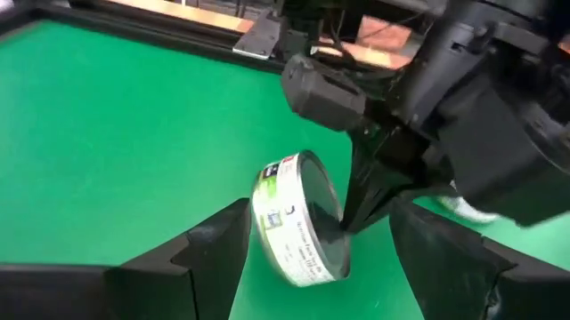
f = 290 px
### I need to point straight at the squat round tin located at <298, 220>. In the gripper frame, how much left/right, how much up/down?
4 millimeters left, then 24 millimeters down.

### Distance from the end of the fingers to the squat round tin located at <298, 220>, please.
42 millimeters.

